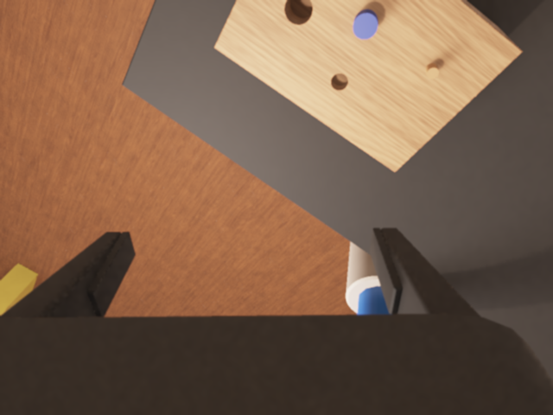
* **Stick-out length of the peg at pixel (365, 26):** 1.3 cm
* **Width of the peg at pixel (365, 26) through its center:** 1.6 cm
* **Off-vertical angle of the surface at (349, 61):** 90 degrees
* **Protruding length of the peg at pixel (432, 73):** 1.0 cm
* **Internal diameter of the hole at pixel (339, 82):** 1.3 cm
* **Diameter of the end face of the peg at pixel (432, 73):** 0.8 cm
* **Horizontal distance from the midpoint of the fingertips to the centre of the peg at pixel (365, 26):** 3.1 cm
